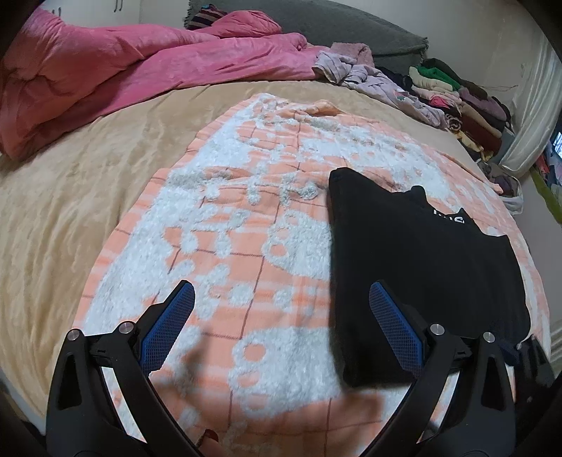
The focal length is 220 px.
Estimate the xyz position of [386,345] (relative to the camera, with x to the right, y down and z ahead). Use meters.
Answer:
(0.077, 0.088, 0.126)

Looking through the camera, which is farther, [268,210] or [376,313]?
[268,210]

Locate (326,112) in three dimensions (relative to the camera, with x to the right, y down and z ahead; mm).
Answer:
(106, -255, 438)

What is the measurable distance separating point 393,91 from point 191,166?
0.909 metres

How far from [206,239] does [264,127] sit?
0.798 ft

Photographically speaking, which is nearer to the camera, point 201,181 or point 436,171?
point 201,181

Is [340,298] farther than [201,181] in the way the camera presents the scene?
No

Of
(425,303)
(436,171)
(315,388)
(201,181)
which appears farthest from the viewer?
(436,171)

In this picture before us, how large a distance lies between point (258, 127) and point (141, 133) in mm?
215

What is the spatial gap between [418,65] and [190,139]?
209.4cm

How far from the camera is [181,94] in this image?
0.454 m

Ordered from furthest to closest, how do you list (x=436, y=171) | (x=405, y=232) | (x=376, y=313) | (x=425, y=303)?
1. (x=436, y=171)
2. (x=405, y=232)
3. (x=425, y=303)
4. (x=376, y=313)

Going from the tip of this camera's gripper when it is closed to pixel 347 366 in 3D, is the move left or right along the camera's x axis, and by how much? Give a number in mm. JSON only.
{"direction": "right", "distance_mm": 46}

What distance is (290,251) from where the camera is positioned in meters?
0.199

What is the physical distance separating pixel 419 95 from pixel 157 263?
1.896 m

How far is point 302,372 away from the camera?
0.431 ft

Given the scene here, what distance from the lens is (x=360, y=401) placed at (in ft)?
0.389

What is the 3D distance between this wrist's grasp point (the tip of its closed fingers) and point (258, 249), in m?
0.067

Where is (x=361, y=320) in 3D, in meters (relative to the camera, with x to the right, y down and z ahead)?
(0.061, 0.072, 0.143)

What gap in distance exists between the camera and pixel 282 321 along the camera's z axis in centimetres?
15.3

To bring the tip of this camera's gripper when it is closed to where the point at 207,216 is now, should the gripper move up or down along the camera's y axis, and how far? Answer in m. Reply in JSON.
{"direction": "up", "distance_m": 0.043}

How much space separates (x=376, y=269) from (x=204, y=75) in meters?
0.661

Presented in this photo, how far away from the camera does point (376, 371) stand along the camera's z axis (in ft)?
0.371

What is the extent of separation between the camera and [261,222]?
0.212m

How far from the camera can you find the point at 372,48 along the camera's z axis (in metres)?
1.229

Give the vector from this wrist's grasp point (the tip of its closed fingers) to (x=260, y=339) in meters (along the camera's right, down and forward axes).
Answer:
(-0.014, 0.049, 0.011)

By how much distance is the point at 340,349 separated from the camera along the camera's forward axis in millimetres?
150
